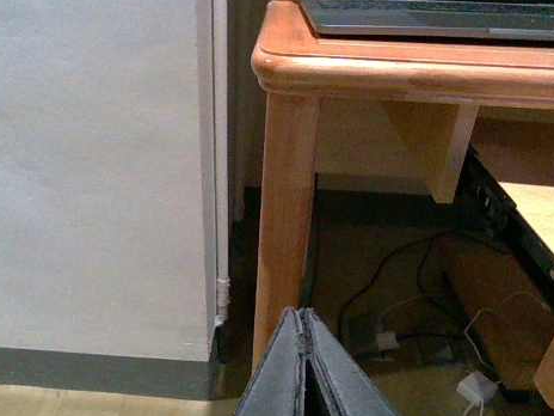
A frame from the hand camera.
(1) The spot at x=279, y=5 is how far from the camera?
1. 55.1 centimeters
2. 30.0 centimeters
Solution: 1.
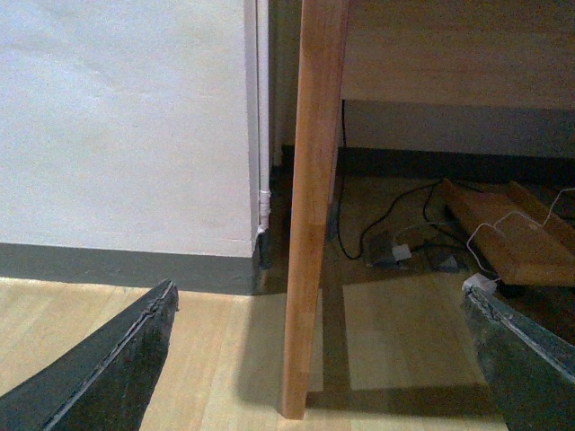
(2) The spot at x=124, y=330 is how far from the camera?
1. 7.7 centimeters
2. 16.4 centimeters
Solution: 1.
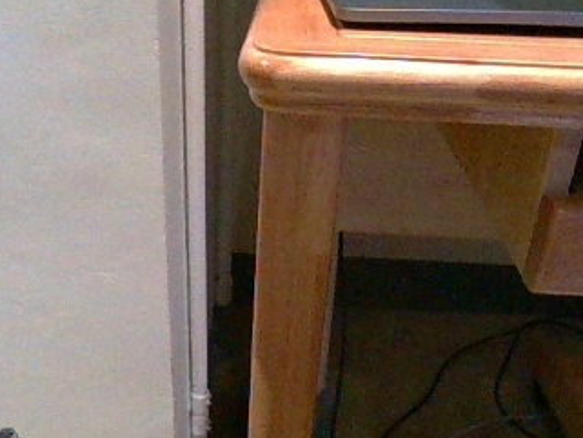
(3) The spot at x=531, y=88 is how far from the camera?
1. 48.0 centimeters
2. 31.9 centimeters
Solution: 2.
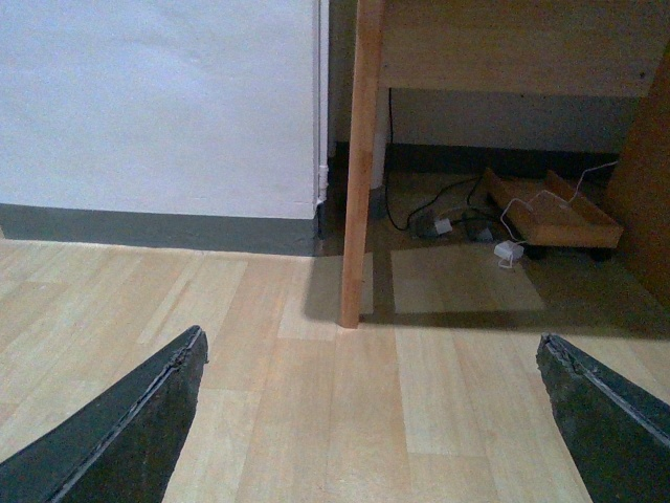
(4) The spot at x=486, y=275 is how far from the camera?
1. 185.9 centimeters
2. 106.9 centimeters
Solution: 2.
